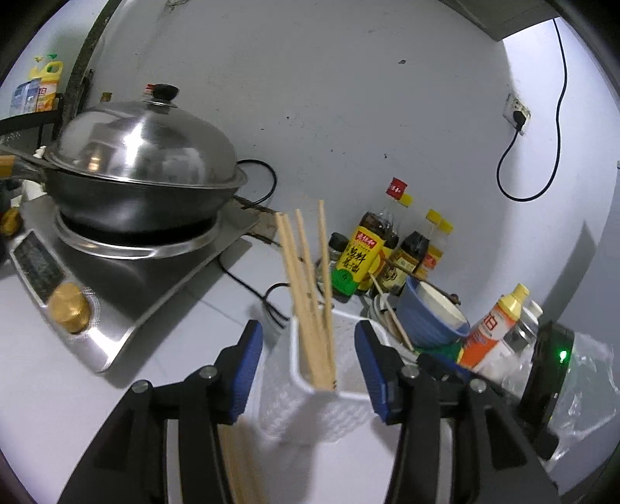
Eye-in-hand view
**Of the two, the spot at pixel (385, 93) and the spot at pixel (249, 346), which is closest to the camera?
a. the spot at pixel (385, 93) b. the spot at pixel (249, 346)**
b.

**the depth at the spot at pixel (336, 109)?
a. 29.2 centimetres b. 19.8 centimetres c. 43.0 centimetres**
c.

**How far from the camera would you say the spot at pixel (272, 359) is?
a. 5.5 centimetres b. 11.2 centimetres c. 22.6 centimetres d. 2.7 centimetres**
c.

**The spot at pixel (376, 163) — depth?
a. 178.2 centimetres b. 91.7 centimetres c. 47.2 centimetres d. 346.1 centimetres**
c.

